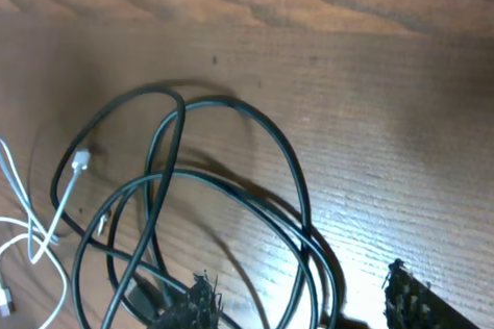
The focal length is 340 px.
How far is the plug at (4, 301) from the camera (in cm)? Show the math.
Actual size ≈ 2.9 cm
Opposite edges: (1, 289), (8, 316)
Size in the image = √((8 − 1)² + (316 − 289)²) = 28 px
Depth = focal length × actual size ÷ size in the image = 340 × 2.9 ÷ 28 = 35.2 cm
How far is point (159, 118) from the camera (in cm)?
24.6
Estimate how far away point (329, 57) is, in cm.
19.5
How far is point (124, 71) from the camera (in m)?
0.256
